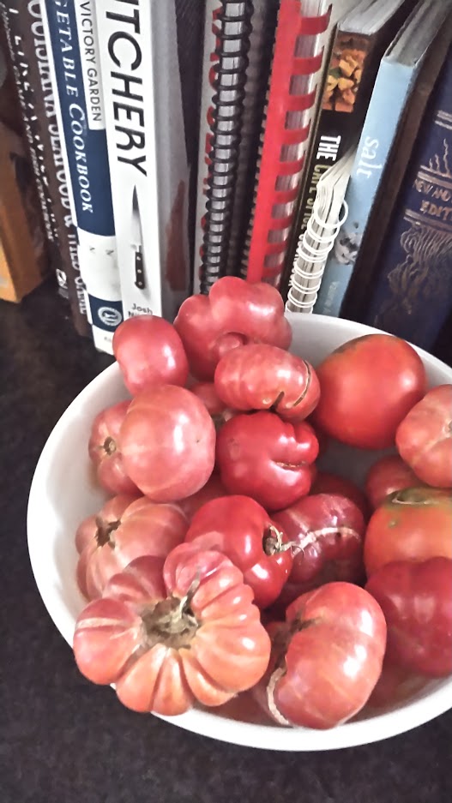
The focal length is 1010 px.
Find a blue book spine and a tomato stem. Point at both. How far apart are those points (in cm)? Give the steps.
Blue book spine: at (365, 178), depth ≈ 66.8 cm
Tomato stem: at (171, 620), depth ≈ 53.4 cm
Difference in the image plane ≈ 29.1 cm
Depth difference = 66.8 - 53.4 = 13.4 cm
Total distance = √(difference in the image plane² + depth difference²) = √(29.1² + 13.4²) = 32.0 cm
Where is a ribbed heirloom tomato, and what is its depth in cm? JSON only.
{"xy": [173, 633], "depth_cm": 53.3}
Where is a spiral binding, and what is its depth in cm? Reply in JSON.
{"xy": [310, 258], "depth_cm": 71.0}
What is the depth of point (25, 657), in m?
0.692
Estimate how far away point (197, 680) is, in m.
0.529
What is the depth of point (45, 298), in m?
0.902
